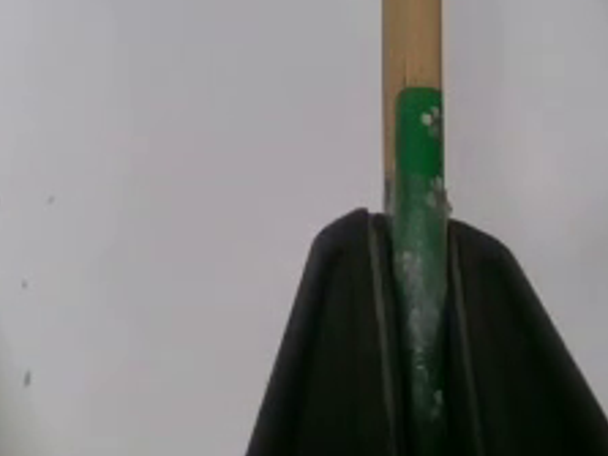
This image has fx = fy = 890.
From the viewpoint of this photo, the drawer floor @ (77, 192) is 31.4 centimeters away.
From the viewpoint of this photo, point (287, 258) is 30.6 centimeters away.
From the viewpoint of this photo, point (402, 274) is 12.3 centimeters away.
